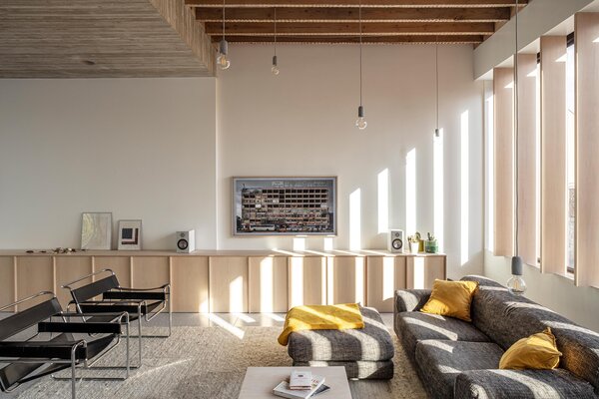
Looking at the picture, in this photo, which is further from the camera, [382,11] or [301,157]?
[301,157]

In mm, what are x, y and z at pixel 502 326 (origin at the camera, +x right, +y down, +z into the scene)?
(1624, 1018, 3965)

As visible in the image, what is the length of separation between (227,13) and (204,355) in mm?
3814

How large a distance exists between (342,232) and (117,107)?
3.57m

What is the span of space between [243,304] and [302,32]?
141 inches

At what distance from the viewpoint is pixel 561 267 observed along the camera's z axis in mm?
4957

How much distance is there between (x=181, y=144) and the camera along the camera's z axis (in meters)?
6.84

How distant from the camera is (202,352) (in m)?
4.91

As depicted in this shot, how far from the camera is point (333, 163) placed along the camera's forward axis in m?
6.92

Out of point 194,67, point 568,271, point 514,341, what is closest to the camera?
point 514,341

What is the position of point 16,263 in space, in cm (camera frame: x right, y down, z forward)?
(-367, 83, 642)

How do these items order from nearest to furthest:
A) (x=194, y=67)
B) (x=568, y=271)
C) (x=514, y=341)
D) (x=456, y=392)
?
(x=456, y=392) → (x=514, y=341) → (x=568, y=271) → (x=194, y=67)

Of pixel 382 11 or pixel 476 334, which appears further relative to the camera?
pixel 382 11

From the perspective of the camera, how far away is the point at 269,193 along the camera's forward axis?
6.90m

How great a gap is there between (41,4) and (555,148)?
4.87 metres

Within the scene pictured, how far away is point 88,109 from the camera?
685 centimetres

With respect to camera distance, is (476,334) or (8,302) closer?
(476,334)

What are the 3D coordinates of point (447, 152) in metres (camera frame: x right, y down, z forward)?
(2.08, -0.66, 6.95)

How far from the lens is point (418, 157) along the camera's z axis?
22.7ft

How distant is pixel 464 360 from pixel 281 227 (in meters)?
3.70

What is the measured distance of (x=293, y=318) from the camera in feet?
14.7

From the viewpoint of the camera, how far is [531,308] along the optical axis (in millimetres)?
3828

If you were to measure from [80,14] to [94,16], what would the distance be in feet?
0.37
